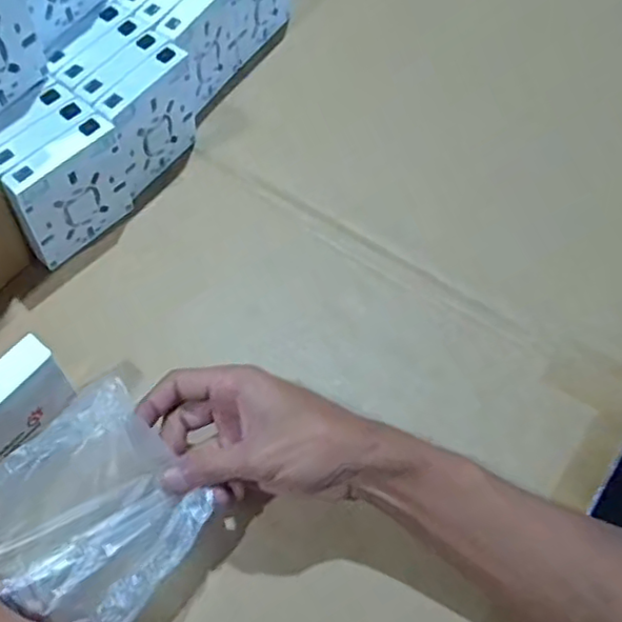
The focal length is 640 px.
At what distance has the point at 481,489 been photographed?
364mm

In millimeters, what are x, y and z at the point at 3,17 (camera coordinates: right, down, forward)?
(-197, -186, 419)

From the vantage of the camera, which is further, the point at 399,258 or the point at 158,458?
the point at 399,258

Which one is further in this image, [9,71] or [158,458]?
[9,71]

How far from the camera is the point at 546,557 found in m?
0.352

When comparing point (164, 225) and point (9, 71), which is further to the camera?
point (164, 225)

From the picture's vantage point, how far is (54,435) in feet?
1.077

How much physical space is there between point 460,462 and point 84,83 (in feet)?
1.210

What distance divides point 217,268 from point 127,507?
0.726 ft

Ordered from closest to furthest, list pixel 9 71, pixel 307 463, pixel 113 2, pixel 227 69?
pixel 307 463
pixel 9 71
pixel 113 2
pixel 227 69

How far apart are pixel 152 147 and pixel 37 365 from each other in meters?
0.234

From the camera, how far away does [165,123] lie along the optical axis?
521 mm

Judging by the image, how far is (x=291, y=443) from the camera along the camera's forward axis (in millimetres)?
347

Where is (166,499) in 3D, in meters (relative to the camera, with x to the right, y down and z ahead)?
(-0.083, 0.109, 0.355)

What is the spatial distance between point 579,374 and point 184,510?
0.301 m

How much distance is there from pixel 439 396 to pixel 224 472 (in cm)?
19.0

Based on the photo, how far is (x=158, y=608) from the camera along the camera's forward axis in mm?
366

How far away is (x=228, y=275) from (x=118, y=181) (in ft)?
0.361

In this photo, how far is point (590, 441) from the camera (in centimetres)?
45.1

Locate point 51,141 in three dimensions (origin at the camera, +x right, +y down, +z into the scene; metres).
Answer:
(-0.179, -0.115, 0.442)

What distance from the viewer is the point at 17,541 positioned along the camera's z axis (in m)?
0.305

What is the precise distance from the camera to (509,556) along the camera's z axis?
0.355 meters

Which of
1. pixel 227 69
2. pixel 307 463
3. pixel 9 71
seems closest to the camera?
pixel 307 463
